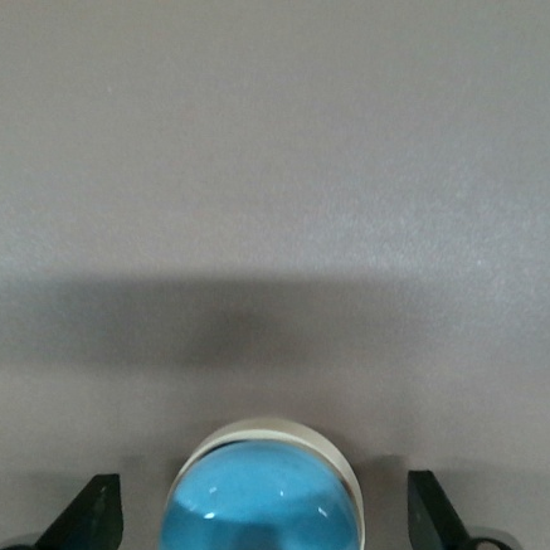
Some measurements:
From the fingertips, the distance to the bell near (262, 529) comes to 3.7 cm.
